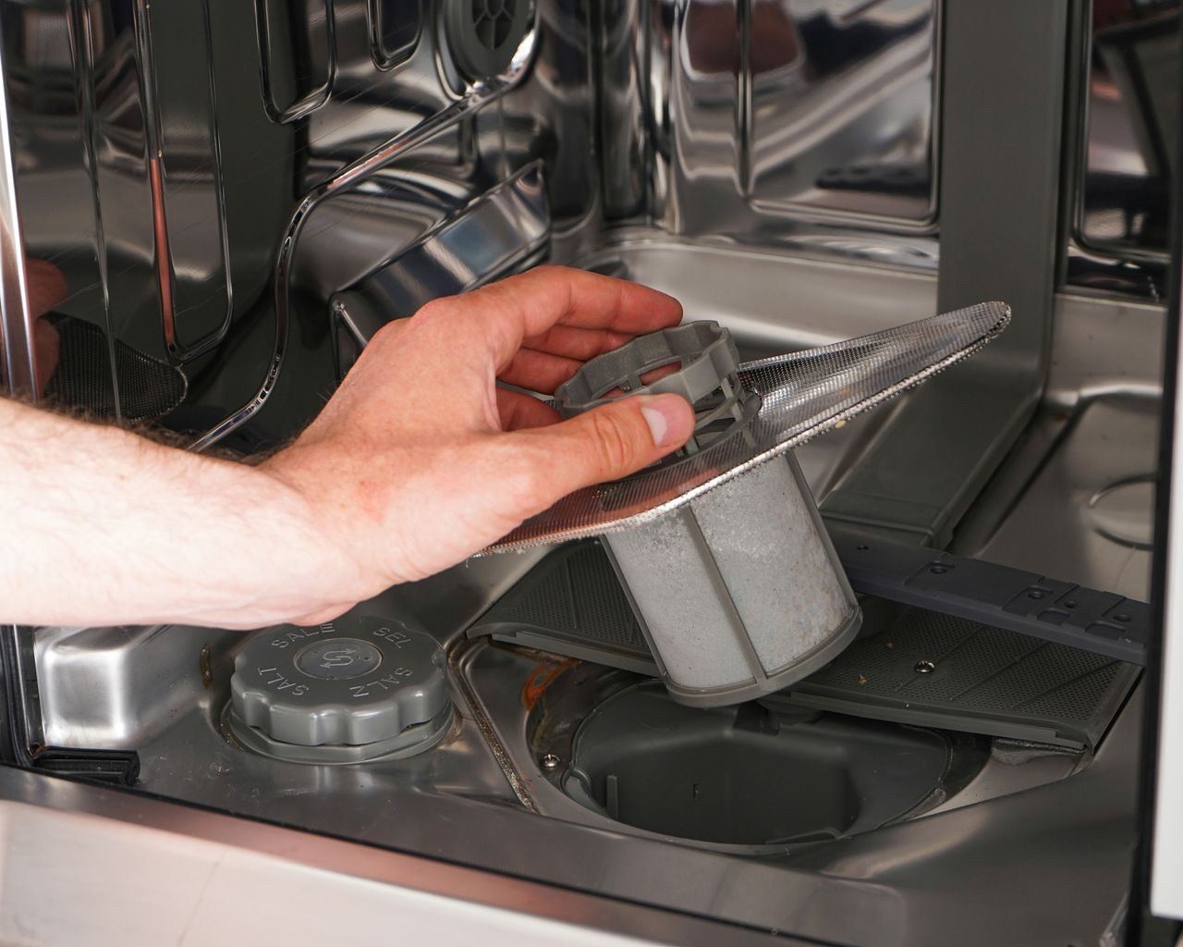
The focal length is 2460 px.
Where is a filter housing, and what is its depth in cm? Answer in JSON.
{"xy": [723, 542], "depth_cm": 79.8}
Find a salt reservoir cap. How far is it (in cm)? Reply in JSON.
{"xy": [340, 682], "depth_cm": 85.3}
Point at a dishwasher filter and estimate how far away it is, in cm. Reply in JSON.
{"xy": [774, 419], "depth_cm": 78.6}
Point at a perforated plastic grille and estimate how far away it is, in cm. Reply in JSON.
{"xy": [869, 660], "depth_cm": 88.6}
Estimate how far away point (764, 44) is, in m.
1.092
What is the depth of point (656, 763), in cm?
89.2
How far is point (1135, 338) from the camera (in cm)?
107.2
